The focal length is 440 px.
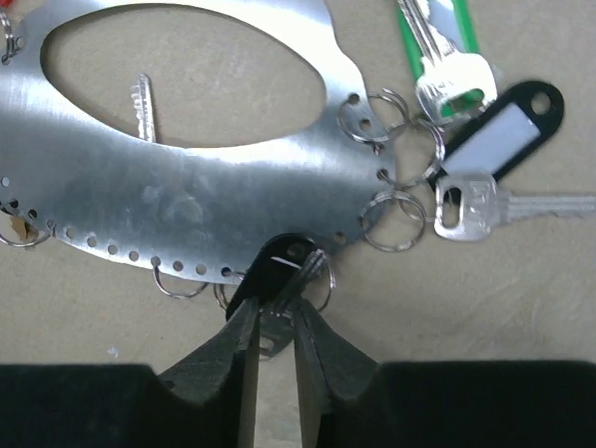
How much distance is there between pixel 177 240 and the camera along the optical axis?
0.558ft

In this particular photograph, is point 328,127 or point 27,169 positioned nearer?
point 328,127

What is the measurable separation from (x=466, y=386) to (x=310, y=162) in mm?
130

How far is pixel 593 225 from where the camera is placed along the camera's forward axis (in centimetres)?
14.7

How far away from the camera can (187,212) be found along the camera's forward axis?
0.168 meters

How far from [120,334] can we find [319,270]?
0.319 ft

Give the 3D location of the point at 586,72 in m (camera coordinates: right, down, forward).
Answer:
(0.092, -0.048, 0.141)

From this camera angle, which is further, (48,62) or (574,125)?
(48,62)

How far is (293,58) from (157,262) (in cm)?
9.4

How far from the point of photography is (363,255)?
0.164 meters

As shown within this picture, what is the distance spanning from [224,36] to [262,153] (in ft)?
0.150

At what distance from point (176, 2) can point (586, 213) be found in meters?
0.162

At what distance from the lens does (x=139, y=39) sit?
0.166m

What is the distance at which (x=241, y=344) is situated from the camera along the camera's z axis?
10.2 centimetres

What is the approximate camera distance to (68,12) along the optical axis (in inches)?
6.54

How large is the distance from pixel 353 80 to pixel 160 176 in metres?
0.081

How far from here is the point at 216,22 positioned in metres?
0.159

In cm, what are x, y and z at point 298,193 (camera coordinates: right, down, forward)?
(0.0, -1.1, 16.1)

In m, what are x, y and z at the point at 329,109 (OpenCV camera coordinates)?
(0.011, -0.041, 0.155)

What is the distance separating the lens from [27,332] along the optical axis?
0.198 metres

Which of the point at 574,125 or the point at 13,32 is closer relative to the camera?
the point at 574,125
